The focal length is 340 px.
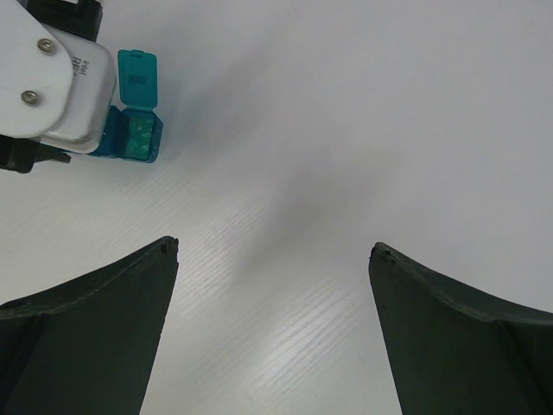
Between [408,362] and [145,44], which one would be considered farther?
[145,44]

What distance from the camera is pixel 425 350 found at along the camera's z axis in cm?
9.0

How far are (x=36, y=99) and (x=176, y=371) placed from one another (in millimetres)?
242

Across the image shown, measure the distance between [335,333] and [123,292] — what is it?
0.23 meters

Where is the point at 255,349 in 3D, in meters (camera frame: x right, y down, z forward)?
(-0.019, 0.121, 0.286)

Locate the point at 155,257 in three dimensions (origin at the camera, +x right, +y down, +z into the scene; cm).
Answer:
(-4.6, 1.9, 12.6)

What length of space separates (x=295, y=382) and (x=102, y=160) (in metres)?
0.25

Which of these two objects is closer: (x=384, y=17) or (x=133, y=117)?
(x=133, y=117)

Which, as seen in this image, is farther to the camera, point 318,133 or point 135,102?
point 318,133

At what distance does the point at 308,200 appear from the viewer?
11.56 inches

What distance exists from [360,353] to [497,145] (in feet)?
0.72

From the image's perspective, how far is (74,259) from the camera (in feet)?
0.95

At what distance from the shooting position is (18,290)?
0.29m

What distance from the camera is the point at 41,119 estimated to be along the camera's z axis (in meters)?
0.12

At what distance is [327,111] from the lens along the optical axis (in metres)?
0.30

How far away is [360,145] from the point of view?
0.30 metres

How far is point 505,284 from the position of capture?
29.1 centimetres

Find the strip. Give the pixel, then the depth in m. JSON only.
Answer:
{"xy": [134, 130], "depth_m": 0.262}
